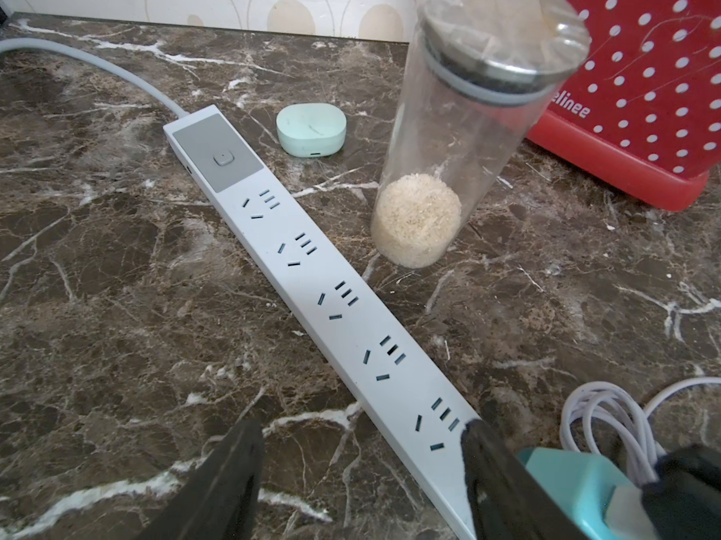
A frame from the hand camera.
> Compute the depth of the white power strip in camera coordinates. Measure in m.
0.195
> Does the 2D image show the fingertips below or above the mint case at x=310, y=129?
Below.
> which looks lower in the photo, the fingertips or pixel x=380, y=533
Pixel x=380, y=533.
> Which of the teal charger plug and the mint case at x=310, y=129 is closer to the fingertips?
teal charger plug
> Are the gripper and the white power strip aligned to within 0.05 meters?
Yes.
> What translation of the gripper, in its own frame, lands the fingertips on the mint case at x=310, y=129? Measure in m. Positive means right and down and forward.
(-0.041, -0.058, 0.217)
